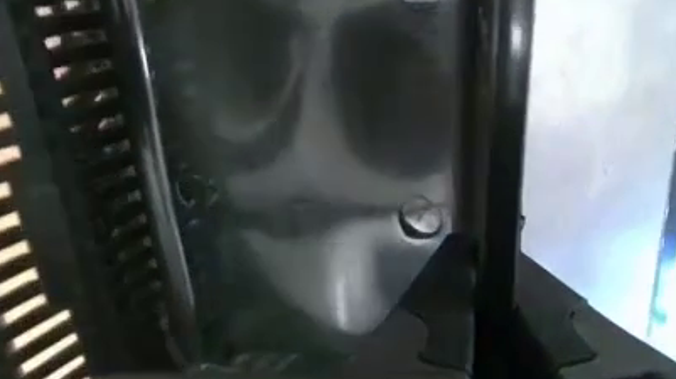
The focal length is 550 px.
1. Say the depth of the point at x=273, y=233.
About 0.198 m.
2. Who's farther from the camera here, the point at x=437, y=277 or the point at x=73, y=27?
That would be the point at x=73, y=27.
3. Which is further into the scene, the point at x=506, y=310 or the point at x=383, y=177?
I think the point at x=383, y=177.
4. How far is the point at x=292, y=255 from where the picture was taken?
I'd estimate 0.198 m.
